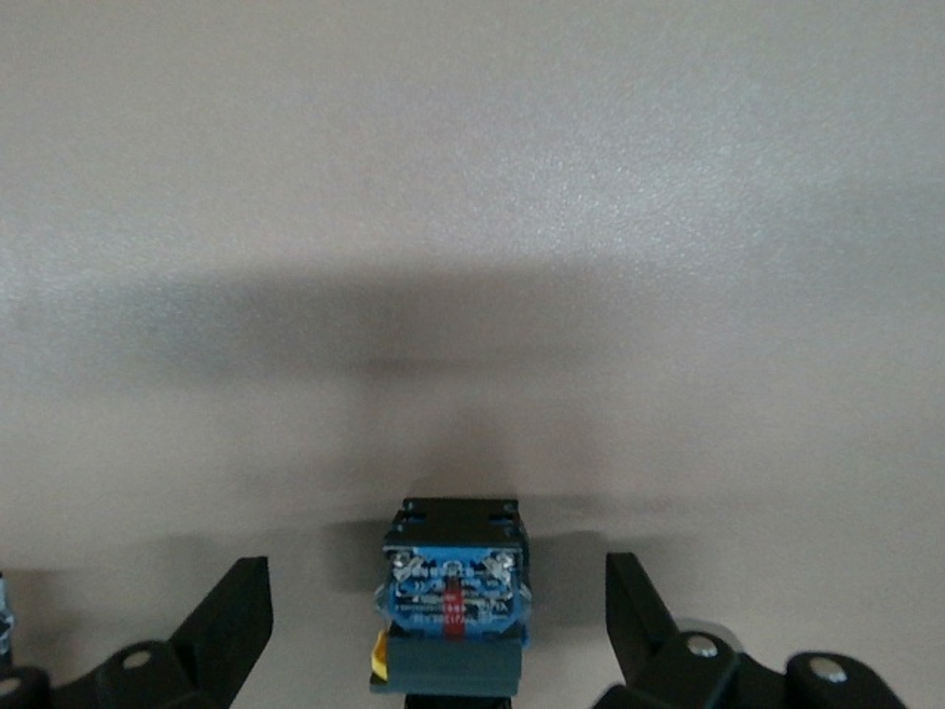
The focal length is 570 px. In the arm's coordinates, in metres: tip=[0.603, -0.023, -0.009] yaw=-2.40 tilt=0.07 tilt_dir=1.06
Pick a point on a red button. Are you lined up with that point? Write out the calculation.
Red button: pixel (451, 622)
Spot straight below the gripper: (438, 564)
Gap right in the picture ≈ 0.007 m
Gap up in the picture ≈ 0.005 m (measured in the arm's xy plane; from this camera angle, the point appears below the landing spot)
Picture right, in the arm's axes = (cos(yaw), sin(yaw)) = (cos(-2.40), sin(-2.40)) = (-0.737, -0.675)
Picture up, in the arm's axes = (-sin(yaw), cos(yaw)) = (0.675, -0.737)
Move = gap right * picture right + gap up * picture up = 0.007 * (-0.737, -0.675) + 0.005 * (0.675, -0.737) = (-0.002, -0.008) m
Goal = tip + move = (0.603, -0.023) + (-0.002, -0.008) = (0.601, -0.031) m
Length of the move = sqrt((-0.002)^2 + (-0.008)^2) = 0.008 m
Lined up (within 0.02 m)? 0.008 < 0.02, so yes
